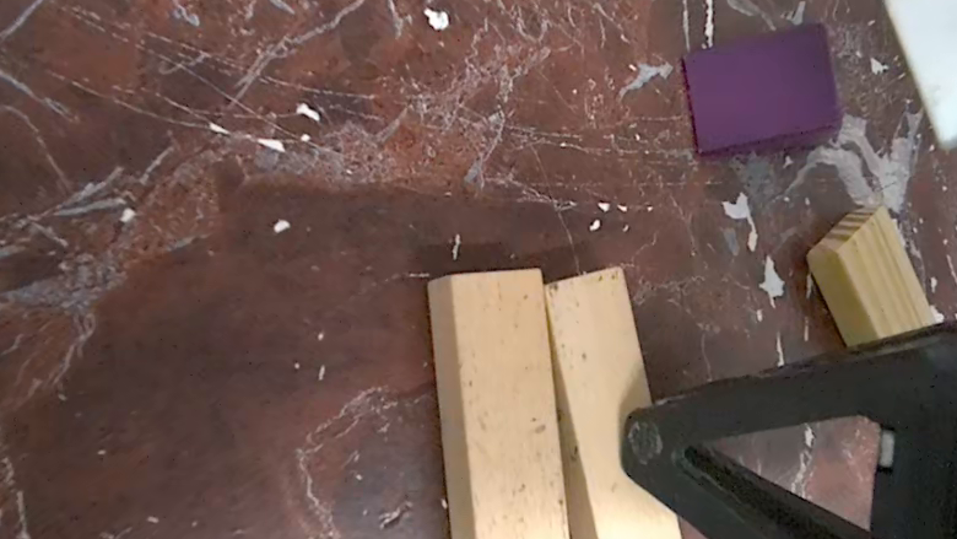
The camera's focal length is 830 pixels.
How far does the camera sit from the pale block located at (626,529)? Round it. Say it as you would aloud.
eight inches

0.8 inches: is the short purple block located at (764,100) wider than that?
yes

